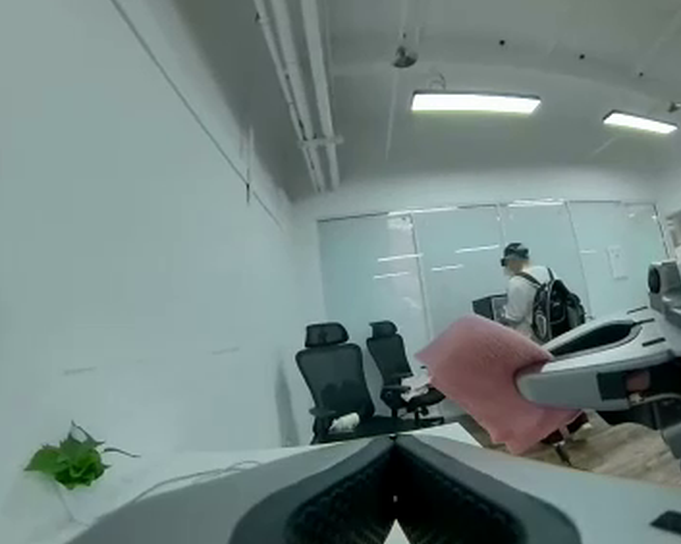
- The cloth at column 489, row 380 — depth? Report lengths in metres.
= 0.19
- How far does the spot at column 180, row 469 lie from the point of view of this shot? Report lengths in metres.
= 0.68
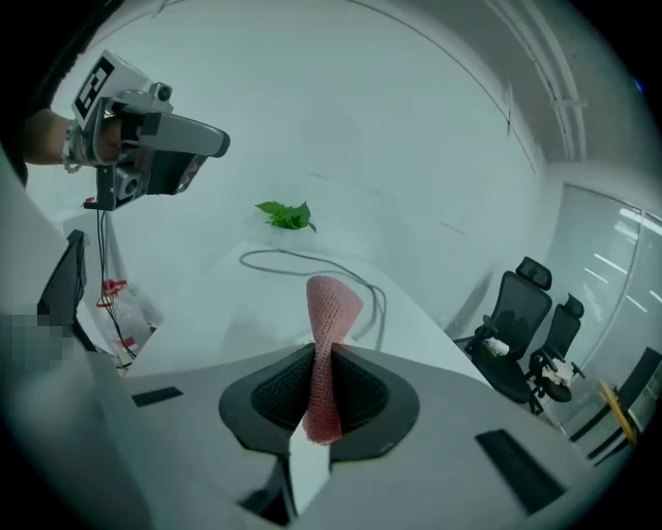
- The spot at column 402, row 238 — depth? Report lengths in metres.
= 0.75
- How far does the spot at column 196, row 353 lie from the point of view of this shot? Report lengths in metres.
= 0.16
